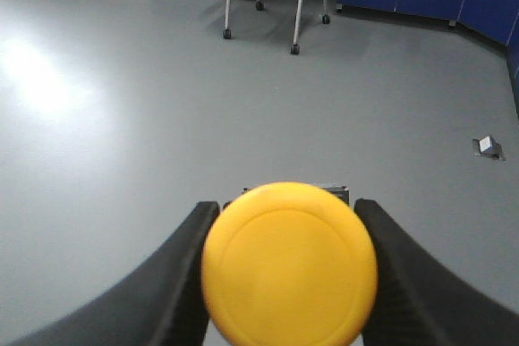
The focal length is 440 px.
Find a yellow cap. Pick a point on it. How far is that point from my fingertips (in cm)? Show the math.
Where the fingertips would meet: pixel (286, 234), depth ≈ 12.0 cm
Yellow cap: pixel (289, 274), depth ≈ 9.2 cm
Forward = object depth - fingertip depth = 9.2 - 12.0 = -2.8 cm
Right of the fingertips ≈ 0.1 cm
Down from the fingertips ≈ 0.1 cm
Straight-line distance = √(forward² + right² + down²) = √((-2.8)² + 0.1² + 0.1²) = 2.8 cm
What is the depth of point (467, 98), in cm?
221.5
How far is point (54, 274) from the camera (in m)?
1.291
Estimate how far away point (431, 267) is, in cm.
8.4
